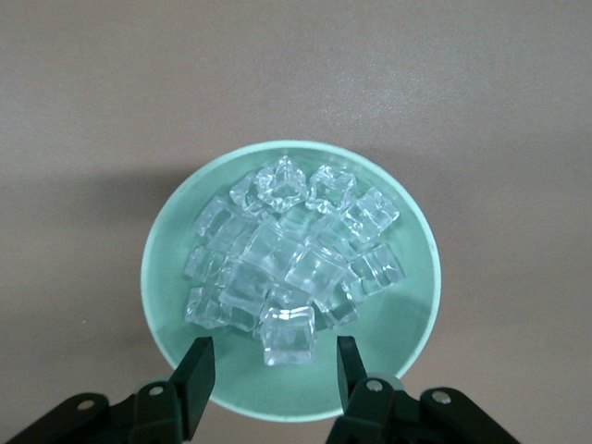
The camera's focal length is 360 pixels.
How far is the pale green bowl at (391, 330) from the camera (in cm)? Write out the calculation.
Real size ≈ 13.2 cm
Edges: (164, 354), (415, 202)
Apparent size = sqrt((415 - 164)^2 + (354 - 202)^2) = 293 px
Depth = focal length * real size / apparent size = 360 * 13.2 / 293 = 16.2 cm
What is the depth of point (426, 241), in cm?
15.6
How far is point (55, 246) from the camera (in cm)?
21.0
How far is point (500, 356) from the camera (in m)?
0.23
